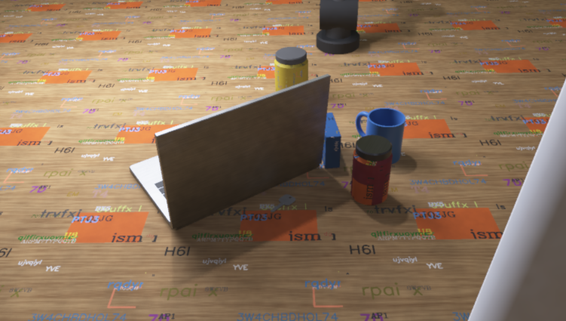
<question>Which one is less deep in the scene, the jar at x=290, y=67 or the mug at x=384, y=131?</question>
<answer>the mug</answer>
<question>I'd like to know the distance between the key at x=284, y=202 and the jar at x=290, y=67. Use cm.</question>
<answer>35.8 cm</answer>
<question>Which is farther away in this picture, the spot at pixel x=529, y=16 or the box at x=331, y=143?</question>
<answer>the spot at pixel x=529, y=16</answer>
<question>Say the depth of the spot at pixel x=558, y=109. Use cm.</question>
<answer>27.4 cm</answer>
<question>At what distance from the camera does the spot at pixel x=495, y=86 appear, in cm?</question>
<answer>116.0 cm</answer>
